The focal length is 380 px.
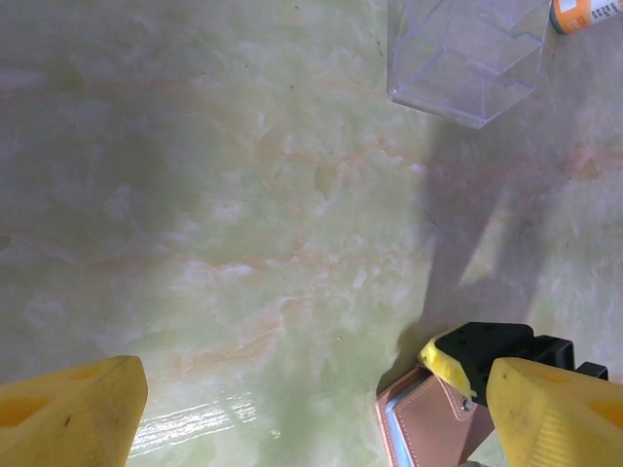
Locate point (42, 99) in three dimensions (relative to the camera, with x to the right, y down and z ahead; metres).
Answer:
(-0.109, -0.054, 0.154)

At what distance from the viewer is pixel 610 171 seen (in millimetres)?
459

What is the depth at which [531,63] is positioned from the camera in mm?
274

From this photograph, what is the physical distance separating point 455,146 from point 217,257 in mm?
207

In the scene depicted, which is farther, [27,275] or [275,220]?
[275,220]

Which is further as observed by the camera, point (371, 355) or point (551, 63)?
point (551, 63)

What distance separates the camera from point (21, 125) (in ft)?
0.493

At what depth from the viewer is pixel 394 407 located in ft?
0.763

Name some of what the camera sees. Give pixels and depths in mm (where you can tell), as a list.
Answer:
- clear plastic box (467, 53)
- orange-capped bottle (584, 13)
- card holder (428, 428): 245 mm

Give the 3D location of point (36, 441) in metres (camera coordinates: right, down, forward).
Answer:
(-0.044, 0.033, 0.060)

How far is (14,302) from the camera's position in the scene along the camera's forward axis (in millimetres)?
148

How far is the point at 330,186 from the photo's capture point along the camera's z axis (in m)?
0.231

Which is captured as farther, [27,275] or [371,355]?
[371,355]

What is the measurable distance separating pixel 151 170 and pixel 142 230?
0.028 meters

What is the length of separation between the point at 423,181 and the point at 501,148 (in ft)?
0.354

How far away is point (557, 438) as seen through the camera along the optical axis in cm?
7.0

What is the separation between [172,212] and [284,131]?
0.253 ft

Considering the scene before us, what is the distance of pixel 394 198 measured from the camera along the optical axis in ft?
0.855
